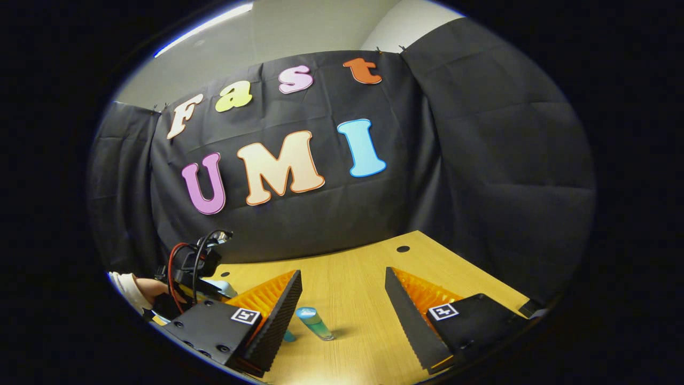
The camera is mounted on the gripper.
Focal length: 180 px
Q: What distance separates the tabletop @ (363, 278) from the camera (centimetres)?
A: 53.8 cm
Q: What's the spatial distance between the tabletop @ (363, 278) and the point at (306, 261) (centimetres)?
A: 31.3 cm
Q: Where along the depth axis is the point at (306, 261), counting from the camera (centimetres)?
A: 73.7 cm
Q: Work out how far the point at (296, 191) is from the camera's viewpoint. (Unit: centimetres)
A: 74.5 cm
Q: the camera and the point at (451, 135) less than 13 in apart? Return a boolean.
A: false
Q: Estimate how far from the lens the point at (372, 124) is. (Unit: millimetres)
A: 760 mm
